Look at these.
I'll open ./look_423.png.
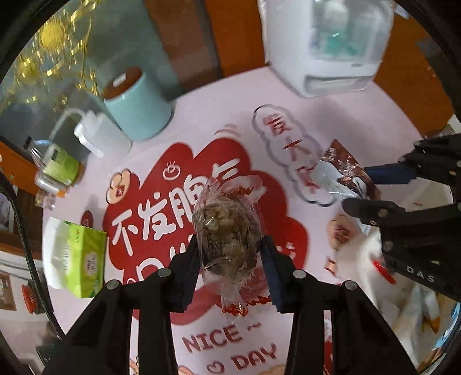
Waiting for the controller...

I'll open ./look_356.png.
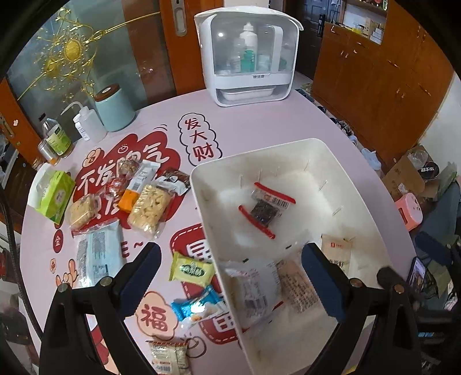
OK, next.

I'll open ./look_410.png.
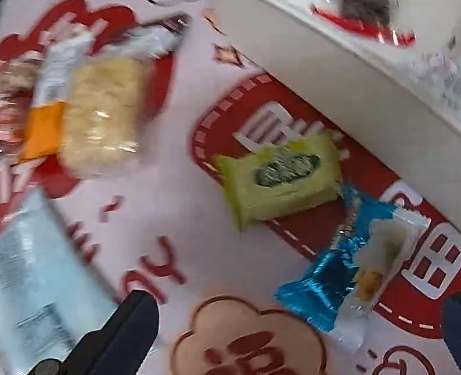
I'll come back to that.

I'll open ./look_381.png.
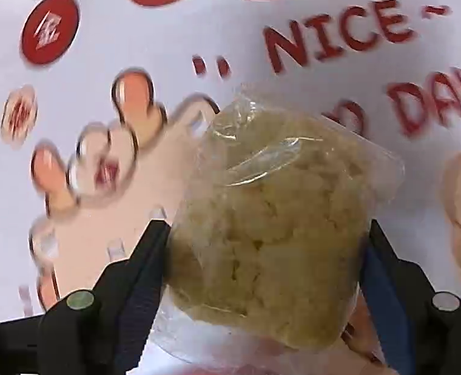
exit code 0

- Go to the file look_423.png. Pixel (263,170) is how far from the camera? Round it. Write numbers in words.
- twenty-seven centimetres
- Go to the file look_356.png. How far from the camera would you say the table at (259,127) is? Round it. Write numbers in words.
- forty-three centimetres
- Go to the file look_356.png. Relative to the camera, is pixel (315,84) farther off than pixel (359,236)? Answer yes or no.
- yes
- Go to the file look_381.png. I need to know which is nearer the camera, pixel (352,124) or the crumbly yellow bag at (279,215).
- the crumbly yellow bag at (279,215)
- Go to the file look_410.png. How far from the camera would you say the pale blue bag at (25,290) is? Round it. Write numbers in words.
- nineteen centimetres
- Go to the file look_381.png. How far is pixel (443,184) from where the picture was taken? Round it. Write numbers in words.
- eighteen centimetres
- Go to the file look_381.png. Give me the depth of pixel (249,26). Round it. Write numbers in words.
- twenty-one centimetres
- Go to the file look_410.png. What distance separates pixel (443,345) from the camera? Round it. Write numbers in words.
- fifteen centimetres
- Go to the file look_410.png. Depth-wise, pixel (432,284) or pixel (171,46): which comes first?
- pixel (432,284)
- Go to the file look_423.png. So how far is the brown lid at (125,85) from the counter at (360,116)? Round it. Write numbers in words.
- forty-seven centimetres
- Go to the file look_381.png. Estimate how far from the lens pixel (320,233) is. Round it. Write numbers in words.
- ten centimetres
